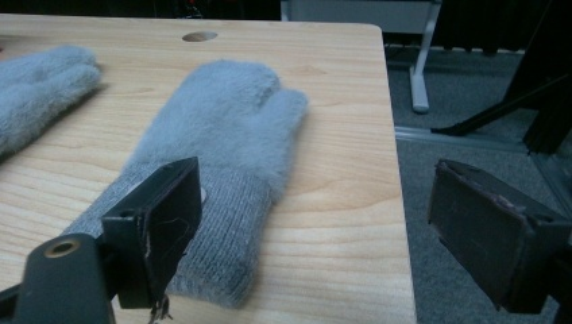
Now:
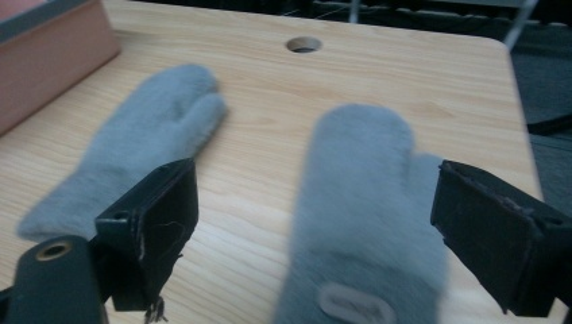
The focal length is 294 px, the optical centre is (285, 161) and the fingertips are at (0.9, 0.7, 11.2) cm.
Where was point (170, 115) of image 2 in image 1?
[26, 79]
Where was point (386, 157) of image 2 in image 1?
[243, 90]
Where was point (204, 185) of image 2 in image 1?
[58, 143]
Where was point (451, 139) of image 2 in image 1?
[322, 88]
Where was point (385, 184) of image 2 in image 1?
[235, 107]
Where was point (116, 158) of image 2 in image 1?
out of view
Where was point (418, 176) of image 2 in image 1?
[275, 103]
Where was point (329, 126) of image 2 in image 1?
[195, 74]
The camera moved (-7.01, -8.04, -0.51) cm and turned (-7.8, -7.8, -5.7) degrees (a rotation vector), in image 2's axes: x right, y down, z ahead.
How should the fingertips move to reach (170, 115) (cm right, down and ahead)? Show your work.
In image 1: (26, 79)
Lens distortion: small
Without the rotation = (26, 79) rotated by (7.8, 7.8, 5.7) degrees = (89, 22)
Disparity in y = 22 - 115 = -93 px
Pixels from centre = 22 - 161 = -139 px
Depth = (focal length * move down - pixels from centre * move ahead) / disparity = (294 * (-8.04) - (-139) * (-0.51)) / (-93) = (-2363.76 - 70.89) / (-93) = -2434.65 / (-93) = 26.2 cm
Right of the camera = (x - centre x) * depth / focal length = (170 - 285) * 26.2 / 294 = -10.2 cm
Down from the camera = (y - centre y) * depth / focal length = (115 - 161) * 26.2 / 294 = -4.1 cm
From the fingertips = (right, down, depth) - fingertips = (-10.2, -4.1, 26.2) - (0.9, 0.7, 11.2) = (-11.1, -4.8, 15.0) cm
Would the fingertips close on that exact spot? no
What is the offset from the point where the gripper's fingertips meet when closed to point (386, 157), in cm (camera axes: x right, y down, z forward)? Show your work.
In image 1: (243, 90)
Lens distortion: small
Without the rotation = (243, 90) rotated by (7.8, 7.8, 5.7) degrees = (292, 45)
Disparity in y = 45 - 157 = -112 px
Pixels from centre = 45 - 161 = -116 px
Depth = (focal length * move down - pixels from centre * move ahead) / disparity = (294 * (-8.04) - (-116) * (-0.51)) / (-112) = (-2363.76 - 59.16) / (-112) = -2422.92 / (-112) = 21.6 cm
Right of the camera = (x - centre x) * depth / focal length = (386 - 285) * 21.6 / 294 = 7.4 cm
Down from the camera = (y - centre y) * depth / focal length = (157 - 161) * 21.6 / 294 = -0.3 cm
From the fingertips = (right, down, depth) - fingertips = (7.4, -0.3, 21.6) - (0.9, 0.7, 11.2) = (6.5, -1.0, 10.4) cm
Would the fingertips close on that exact spot? no
